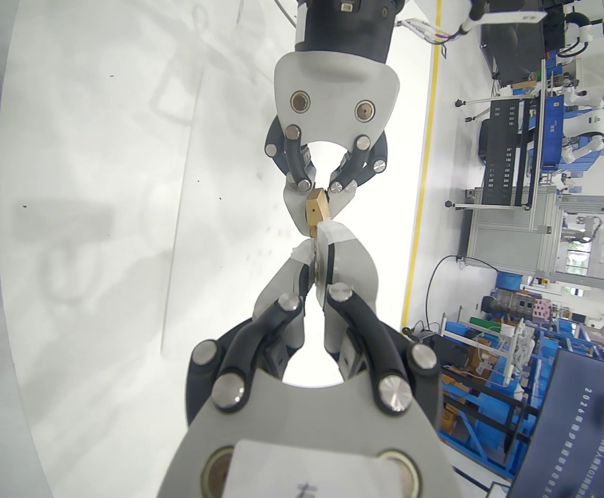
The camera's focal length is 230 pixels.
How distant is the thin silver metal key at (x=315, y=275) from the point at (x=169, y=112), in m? About 0.210m apart.
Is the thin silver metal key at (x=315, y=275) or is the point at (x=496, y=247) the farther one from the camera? The point at (x=496, y=247) is further.
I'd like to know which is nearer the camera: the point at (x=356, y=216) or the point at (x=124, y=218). The point at (x=124, y=218), by the look of it.
